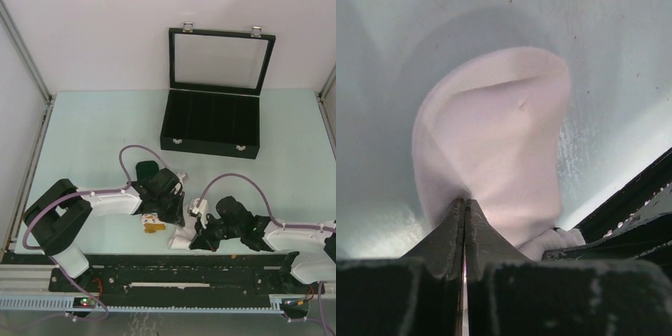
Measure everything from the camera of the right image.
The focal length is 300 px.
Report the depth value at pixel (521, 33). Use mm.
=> 130 mm.
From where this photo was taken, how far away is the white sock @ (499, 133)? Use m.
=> 0.143 m.
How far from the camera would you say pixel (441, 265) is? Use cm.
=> 7.0 cm.
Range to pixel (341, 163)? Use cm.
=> 10.8 cm.
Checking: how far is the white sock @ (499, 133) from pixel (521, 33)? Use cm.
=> 4.4 cm.
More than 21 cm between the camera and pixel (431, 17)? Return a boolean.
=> False
